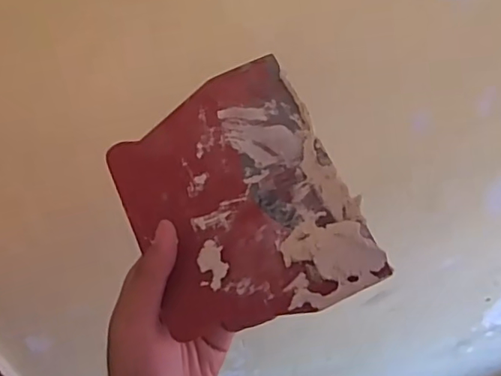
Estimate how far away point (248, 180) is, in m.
0.349
